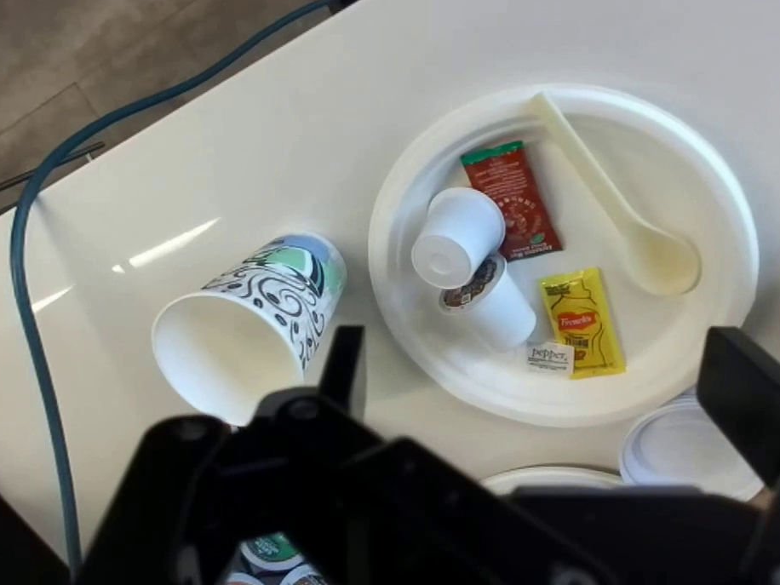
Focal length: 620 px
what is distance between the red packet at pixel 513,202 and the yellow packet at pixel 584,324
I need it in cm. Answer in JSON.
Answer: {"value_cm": 9.5}
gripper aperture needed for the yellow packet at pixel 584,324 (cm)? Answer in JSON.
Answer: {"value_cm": 3.7}
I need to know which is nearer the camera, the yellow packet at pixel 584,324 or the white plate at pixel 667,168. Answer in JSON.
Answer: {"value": "white plate"}
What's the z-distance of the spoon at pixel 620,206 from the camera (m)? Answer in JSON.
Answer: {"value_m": 0.355}
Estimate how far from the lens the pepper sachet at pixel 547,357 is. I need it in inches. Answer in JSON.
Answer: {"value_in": 16.5}
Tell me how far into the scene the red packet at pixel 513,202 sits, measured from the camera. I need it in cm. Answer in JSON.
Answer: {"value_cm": 37.0}
